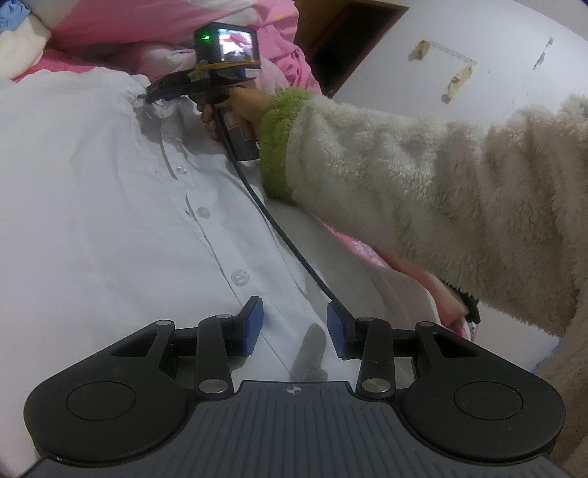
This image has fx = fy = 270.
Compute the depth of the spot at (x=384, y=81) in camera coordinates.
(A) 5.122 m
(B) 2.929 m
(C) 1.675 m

(C) 1.675 m

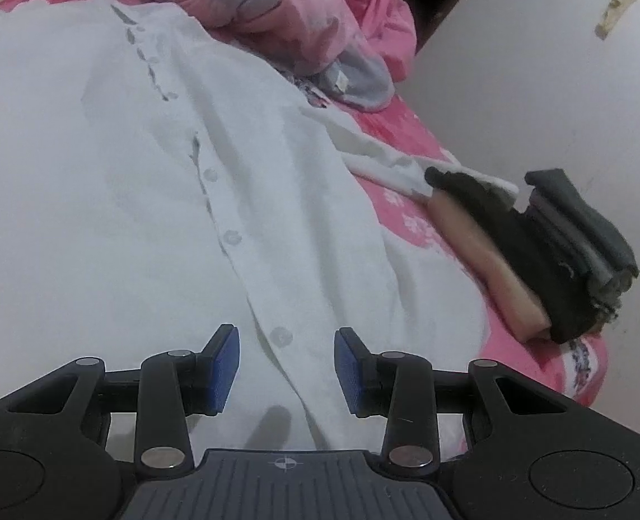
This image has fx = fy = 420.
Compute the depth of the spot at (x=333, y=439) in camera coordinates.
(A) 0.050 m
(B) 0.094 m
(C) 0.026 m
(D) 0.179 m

(D) 0.179 m

